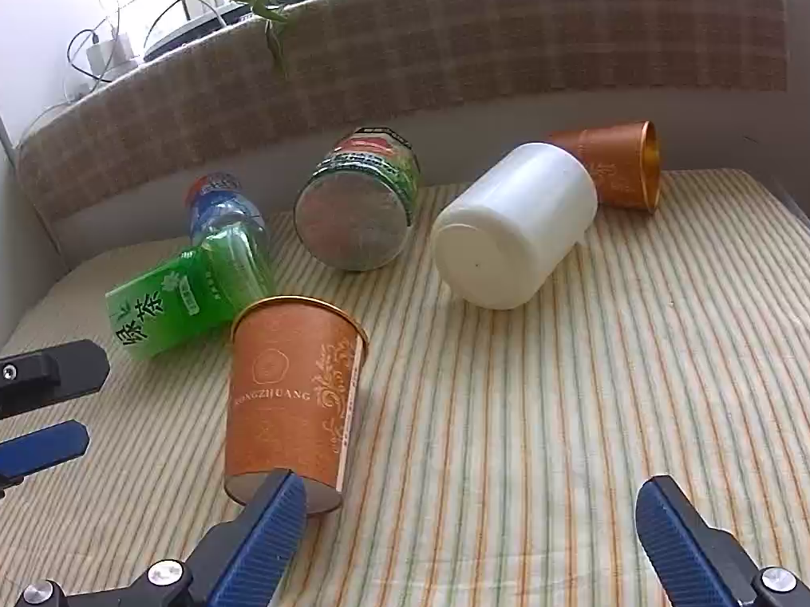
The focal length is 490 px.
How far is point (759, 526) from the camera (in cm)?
17.5
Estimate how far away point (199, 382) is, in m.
0.30
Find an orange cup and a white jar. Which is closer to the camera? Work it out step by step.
Orange cup: at (296, 349), depth ≈ 21.0 cm
White jar: at (518, 219), depth ≈ 26.2 cm
Compare the depths: 21.0 < 26.2
Closer: orange cup
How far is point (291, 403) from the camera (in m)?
0.20
